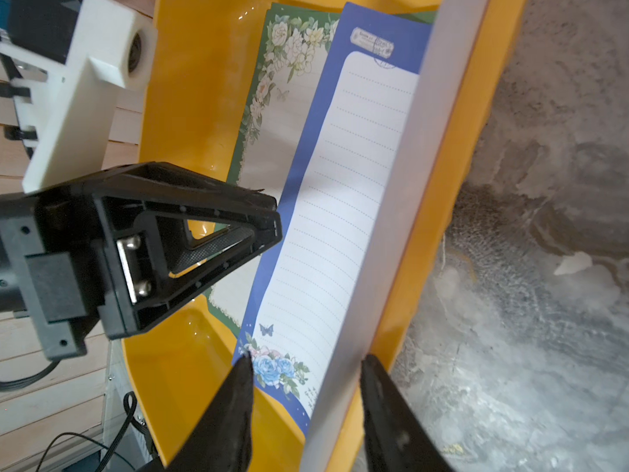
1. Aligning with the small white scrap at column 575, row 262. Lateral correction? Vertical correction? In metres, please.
right: 0.106 / up: 0.017
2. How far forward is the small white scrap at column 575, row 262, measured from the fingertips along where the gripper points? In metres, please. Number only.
0.034
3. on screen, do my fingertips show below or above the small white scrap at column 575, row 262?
below
